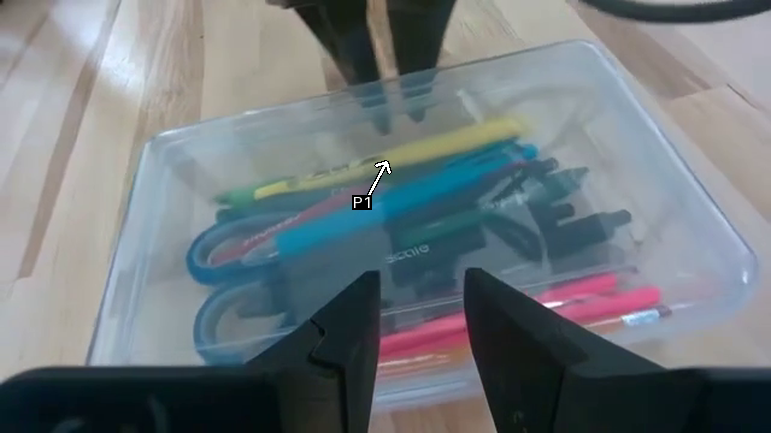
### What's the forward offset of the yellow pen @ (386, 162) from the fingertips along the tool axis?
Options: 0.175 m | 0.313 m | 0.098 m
0.098 m

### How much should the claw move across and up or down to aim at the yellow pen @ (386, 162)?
Left 0.012 m / up 0.013 m.

